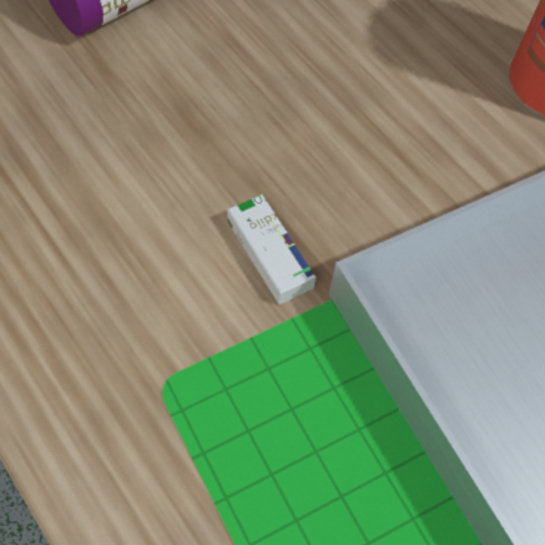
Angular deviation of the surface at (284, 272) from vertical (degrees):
90
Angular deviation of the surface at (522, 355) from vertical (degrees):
90
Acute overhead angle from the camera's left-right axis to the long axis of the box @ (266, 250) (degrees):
61
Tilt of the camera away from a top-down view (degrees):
30
